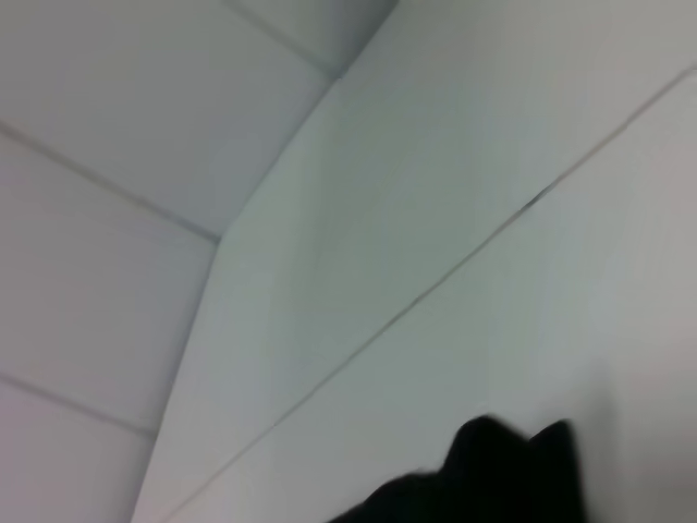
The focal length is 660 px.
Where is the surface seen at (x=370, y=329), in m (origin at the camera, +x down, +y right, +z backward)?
(0.052, 0.012, -0.510)

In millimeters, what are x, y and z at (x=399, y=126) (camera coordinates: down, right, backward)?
(-140, 45, -679)

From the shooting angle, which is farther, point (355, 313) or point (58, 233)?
point (58, 233)

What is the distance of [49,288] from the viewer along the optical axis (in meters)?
1.01

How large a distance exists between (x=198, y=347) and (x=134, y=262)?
217 mm

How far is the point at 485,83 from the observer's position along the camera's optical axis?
542 millimetres

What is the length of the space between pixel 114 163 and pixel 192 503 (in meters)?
0.66

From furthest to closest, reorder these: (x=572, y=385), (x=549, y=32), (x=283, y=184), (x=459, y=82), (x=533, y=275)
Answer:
1. (x=283, y=184)
2. (x=459, y=82)
3. (x=549, y=32)
4. (x=533, y=275)
5. (x=572, y=385)

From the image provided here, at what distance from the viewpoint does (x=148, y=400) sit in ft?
3.33

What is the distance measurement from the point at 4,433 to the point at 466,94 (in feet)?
2.41

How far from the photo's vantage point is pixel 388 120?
28.26 inches

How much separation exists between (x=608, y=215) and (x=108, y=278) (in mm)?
912

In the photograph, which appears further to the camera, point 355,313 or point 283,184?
point 283,184

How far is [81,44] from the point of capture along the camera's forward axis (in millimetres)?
1000

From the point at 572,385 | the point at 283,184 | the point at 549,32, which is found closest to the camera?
the point at 572,385

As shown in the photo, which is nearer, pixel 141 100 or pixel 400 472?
pixel 400 472

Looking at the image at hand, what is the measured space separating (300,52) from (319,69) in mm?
40

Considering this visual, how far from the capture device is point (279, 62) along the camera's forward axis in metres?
1.02

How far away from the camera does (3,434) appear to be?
87.4 cm

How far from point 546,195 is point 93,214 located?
3.001ft

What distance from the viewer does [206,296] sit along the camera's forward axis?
3.742 feet

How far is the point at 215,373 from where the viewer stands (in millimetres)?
857

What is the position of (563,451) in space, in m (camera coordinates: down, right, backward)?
(0.078, 0.086, -0.274)
